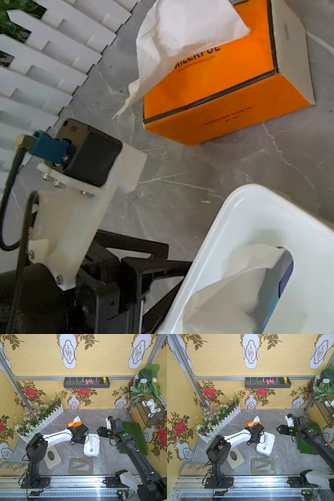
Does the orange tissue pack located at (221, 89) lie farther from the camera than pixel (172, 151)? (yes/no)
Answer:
no
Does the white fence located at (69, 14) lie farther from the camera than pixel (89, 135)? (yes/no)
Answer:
yes
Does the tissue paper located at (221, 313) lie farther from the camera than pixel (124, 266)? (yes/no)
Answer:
no
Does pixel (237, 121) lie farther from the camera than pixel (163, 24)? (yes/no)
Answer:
yes
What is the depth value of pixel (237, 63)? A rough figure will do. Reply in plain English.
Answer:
Along the camera's viewing axis, pixel (237, 63) is 31 centimetres out.
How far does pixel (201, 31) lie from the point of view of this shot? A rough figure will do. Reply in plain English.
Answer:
Pixel (201, 31) sits 30 centimetres from the camera.
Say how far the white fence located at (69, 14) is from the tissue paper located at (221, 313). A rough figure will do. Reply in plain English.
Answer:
distance from the white fence located at (69, 14) to the tissue paper located at (221, 313) is roughly 47 centimetres
